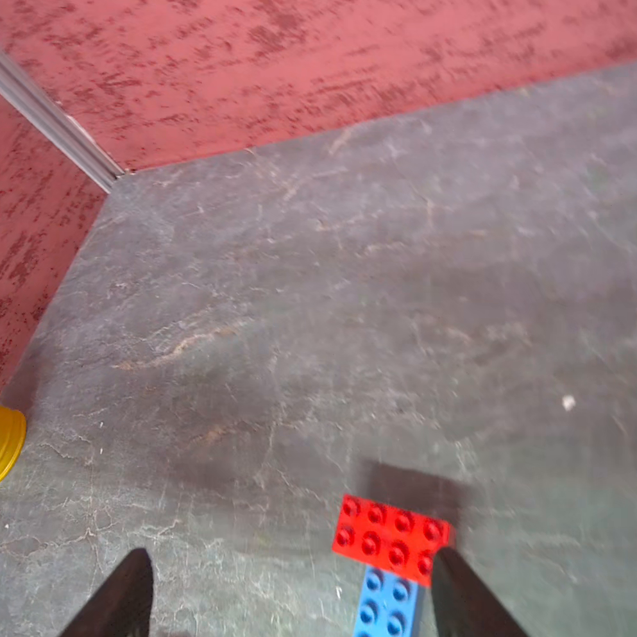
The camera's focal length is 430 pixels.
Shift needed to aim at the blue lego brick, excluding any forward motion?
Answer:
Move 5.3 cm to the right and 15.5 cm down to align with the blue lego brick.
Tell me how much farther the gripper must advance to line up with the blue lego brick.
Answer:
Around 9.0 cm to go.
